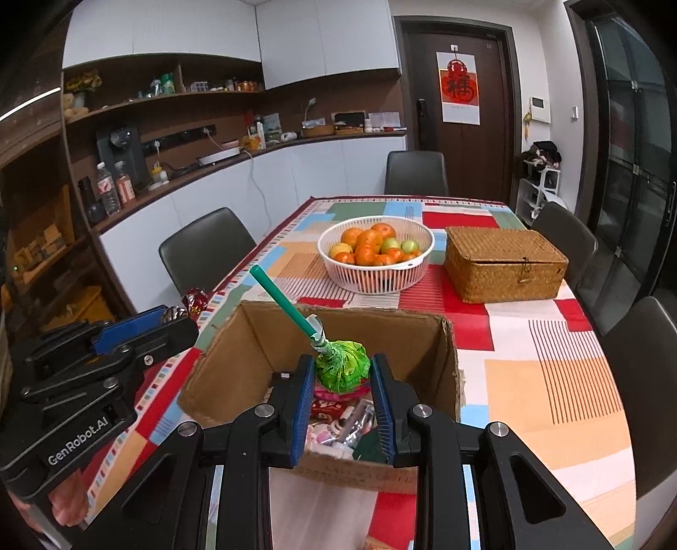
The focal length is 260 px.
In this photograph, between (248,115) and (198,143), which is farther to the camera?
(248,115)

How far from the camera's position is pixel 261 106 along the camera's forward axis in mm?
1847

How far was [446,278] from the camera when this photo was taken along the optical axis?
21.23 inches

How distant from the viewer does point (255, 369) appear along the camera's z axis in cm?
32.0

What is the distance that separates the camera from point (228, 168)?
4.026 ft

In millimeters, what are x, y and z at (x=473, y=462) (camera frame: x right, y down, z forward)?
(40, 52, 60)

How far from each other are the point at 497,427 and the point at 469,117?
7.978 ft

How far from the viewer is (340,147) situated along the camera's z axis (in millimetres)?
1710

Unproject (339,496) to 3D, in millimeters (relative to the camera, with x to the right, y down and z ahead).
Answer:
(-3, 234, 229)

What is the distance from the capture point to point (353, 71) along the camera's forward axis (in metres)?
1.33

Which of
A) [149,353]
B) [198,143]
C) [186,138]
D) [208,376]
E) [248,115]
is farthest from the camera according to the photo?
[248,115]

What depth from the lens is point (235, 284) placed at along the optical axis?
0.60 meters

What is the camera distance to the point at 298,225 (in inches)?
34.95

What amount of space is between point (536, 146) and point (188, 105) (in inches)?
101.25

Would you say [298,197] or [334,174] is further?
[298,197]

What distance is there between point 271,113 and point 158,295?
1883 mm

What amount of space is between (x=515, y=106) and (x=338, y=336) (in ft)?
7.56
